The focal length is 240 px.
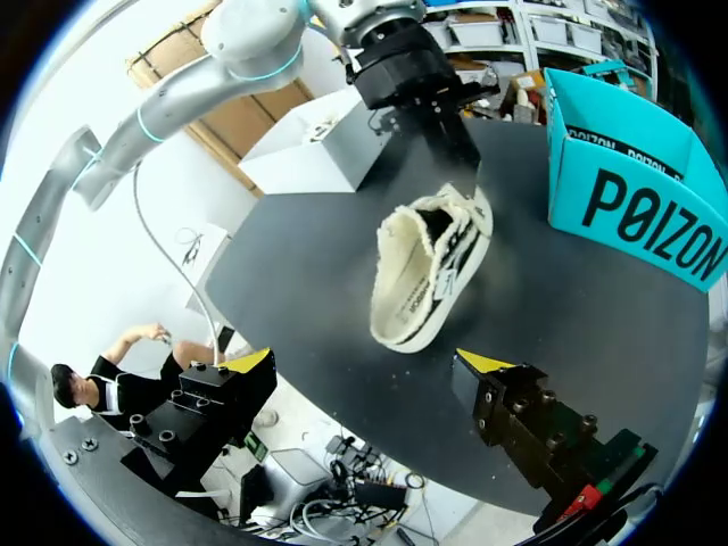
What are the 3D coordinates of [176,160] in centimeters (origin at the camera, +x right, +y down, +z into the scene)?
(-108.3, -62.9, 95.3)

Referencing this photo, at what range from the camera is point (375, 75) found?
12.0 centimetres

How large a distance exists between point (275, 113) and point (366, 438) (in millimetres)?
1658

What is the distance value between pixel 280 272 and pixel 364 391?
0.300m

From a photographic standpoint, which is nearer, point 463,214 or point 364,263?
point 463,214

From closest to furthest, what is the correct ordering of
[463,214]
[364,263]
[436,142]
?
[436,142], [463,214], [364,263]

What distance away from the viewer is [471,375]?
8.6cm

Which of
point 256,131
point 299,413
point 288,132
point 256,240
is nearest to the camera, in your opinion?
point 256,240

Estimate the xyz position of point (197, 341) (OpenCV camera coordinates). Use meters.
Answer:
(-1.222, 0.517, 1.380)

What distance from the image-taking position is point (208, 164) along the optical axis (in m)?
1.116

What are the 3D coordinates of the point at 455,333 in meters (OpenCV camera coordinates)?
(0.111, 0.078, 0.275)

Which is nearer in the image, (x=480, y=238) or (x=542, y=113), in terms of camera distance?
(x=480, y=238)

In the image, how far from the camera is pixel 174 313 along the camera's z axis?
120.3 cm

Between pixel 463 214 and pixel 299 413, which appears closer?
pixel 463 214

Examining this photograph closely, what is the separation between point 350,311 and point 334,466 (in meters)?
0.880

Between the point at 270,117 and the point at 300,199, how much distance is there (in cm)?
109.0

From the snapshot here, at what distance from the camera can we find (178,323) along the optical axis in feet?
4.048

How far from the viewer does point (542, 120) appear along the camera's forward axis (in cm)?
111.3

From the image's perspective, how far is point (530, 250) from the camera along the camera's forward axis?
10.80 inches

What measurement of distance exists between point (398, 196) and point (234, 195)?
4.292 ft

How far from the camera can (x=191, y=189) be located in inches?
42.92

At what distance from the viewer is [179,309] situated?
48.27 inches

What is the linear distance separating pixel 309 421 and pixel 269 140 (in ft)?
4.040
